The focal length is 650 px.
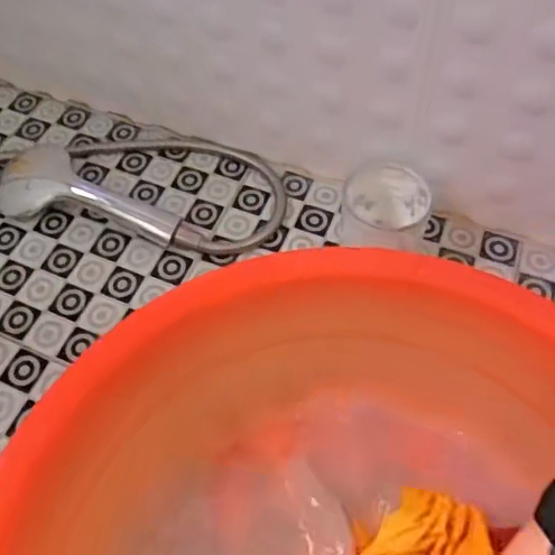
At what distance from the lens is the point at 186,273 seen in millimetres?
646

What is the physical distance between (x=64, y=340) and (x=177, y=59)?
0.297m

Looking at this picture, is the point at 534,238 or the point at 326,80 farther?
the point at 534,238

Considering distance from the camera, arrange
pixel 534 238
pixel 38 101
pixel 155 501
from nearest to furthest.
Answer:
pixel 155 501 → pixel 534 238 → pixel 38 101

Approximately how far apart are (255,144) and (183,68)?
0.112 metres

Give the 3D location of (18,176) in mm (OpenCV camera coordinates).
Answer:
(-286, -111, 690)

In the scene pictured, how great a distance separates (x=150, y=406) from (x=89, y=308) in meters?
0.162

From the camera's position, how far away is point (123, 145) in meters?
0.718

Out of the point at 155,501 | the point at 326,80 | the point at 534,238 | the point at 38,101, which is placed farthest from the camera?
the point at 38,101

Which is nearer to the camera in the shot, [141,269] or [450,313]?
[450,313]

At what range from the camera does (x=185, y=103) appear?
67.9 centimetres

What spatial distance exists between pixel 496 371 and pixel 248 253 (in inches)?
9.84

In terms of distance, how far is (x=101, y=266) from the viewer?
65.0cm

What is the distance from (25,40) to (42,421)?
0.447 metres

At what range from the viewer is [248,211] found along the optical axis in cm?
68.1

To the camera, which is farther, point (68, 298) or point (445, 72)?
point (68, 298)

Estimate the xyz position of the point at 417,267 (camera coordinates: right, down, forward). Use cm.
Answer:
(10.2, -1.0, 48.8)

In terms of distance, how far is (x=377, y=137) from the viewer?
61.7cm

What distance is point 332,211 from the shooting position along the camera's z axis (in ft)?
2.230

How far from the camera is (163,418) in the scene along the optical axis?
1.698 ft

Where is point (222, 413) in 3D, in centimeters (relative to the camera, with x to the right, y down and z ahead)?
(-4.5, 10.5, 54.7)

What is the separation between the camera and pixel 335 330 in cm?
53.2

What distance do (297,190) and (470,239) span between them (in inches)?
7.09
